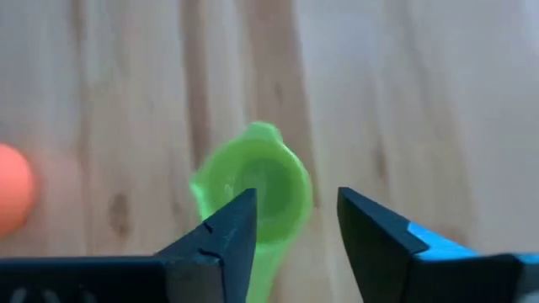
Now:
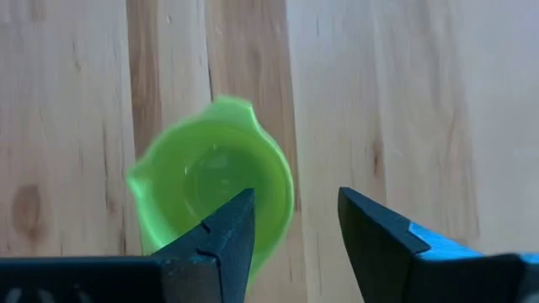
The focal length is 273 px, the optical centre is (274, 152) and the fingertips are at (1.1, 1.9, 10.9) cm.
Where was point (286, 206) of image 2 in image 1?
[302, 204]
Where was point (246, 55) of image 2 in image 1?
[271, 91]
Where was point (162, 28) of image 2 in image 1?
[210, 76]
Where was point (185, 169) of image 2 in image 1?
[232, 177]
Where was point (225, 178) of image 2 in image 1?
[262, 183]
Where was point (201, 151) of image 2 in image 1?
[241, 163]
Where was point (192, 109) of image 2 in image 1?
[233, 134]
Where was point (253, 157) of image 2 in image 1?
[280, 166]
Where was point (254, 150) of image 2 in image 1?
[279, 160]
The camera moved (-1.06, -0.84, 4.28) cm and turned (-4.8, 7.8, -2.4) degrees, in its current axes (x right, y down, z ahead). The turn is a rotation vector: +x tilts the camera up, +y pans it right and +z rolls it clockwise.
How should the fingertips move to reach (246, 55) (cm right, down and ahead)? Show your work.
Match in image 1: (271, 91)
Lens distortion: small, but the parallax is too slight for a reliable depth
Estimated depth ~ 14.5 cm
Right of the camera = (x - centre x) * depth / focal length = (246 - 274) * 14.5 / 273 = -1.5 cm
Down from the camera = (y - centre y) * depth / focal length = (55 - 152) * 14.5 / 273 = -5.2 cm
Offset = (right, down, depth) - fingertips = (-1.5, -5.2, 14.5) - (1.1, 1.9, 10.9) = (-2.6, -7.1, 3.6) cm
Is that point where the fingertips would close? no
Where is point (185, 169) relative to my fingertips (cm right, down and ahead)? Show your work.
Match in image 1: (232, 177)
Lens distortion: small
With the camera's turn undone = (232, 177) rotated by (4.8, -7.8, 2.4) degrees = (193, 152)
Parallax in y = 152 - 169 = -17 px
Pixels from centre = 152 - 152 = 0 px
Depth = (focal length * move down - pixels from centre * move ahead) / parallax = (273 * (-0.84) - 0 * 4.28) / (-17) = (-229.32 - 0) / (-17) = -229.32 / (-17) = 13.5 cm
Right of the camera = (x - centre x) * depth / focal length = (185 - 274) * 13.5 / 273 = -4.4 cm
Down from the camera = (y - centre y) * depth / focal length = (169 - 152) * 13.5 / 273 = 0.8 cm
Offset = (right, down, depth) - fingertips = (-4.4, 0.8, 13.5) - (1.1, 1.9, 10.9) = (-5.5, -1.1, 2.6) cm
Is that point where the fingertips would close? no
